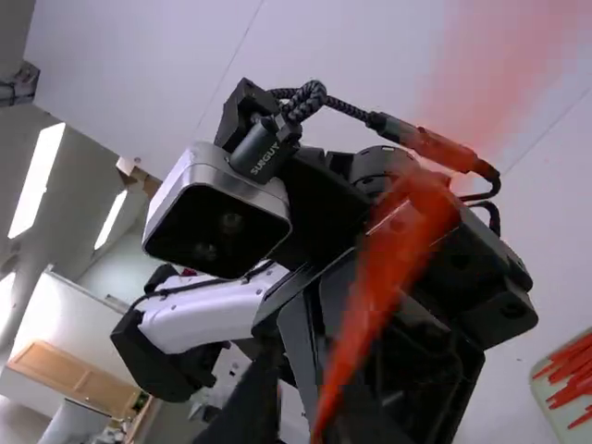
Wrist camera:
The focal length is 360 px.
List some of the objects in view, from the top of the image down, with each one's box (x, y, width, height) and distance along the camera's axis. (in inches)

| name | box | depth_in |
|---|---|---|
| ceiling light | [8, 123, 57, 116] | 111.5 |
| ceiling light | [94, 190, 34, 60] | 165.2 |
| wooden cabinet | [6, 341, 134, 78] | 141.2 |

